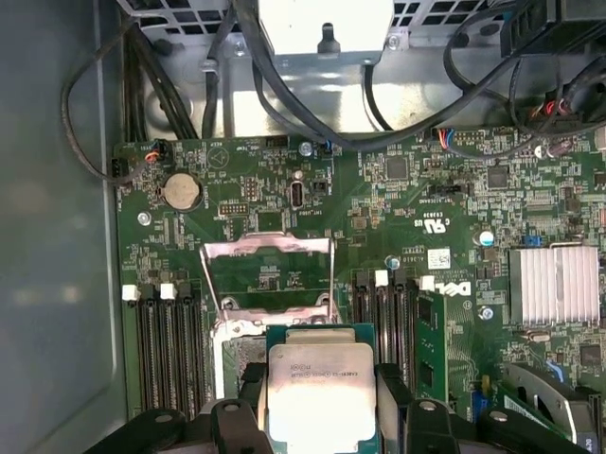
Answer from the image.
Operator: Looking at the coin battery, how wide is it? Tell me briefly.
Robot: Roughly 21 millimeters.
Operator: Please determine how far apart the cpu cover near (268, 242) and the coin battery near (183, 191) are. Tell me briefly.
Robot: About 56 millimeters.
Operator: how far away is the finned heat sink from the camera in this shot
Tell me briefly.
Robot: About 208 millimeters.
